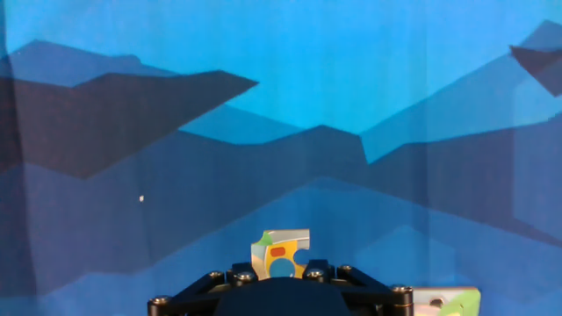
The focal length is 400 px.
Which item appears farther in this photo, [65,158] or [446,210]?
[446,210]

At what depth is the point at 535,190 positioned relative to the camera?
0.321 metres

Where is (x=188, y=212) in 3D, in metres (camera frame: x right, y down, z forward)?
(-0.076, 0.039, 0.314)

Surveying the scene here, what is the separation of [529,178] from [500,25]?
0.405 ft

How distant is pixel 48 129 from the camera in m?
0.292

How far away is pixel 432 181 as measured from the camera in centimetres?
31.6

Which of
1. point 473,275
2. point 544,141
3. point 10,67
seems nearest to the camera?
point 10,67

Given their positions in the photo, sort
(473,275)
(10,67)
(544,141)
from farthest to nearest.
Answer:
(473,275) > (544,141) > (10,67)

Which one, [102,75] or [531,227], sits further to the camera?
[531,227]

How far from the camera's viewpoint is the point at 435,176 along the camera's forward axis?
31.5 centimetres

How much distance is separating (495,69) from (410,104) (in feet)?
0.218

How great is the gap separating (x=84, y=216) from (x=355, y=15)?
25.4 cm

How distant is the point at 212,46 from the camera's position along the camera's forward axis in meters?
0.281

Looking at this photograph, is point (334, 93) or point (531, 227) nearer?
point (334, 93)

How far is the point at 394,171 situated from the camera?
0.312m

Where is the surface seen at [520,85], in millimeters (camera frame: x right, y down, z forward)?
(177, -59, 298)

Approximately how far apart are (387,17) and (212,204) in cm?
19.0

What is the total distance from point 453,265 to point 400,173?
0.315ft

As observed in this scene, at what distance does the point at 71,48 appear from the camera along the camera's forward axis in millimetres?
278

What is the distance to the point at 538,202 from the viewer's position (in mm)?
324

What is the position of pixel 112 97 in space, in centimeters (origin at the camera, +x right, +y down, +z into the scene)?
(-12.4, -4.8, 28.8)

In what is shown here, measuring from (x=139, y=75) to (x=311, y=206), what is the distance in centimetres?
16.2

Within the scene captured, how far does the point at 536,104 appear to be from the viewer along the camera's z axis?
0.303 meters
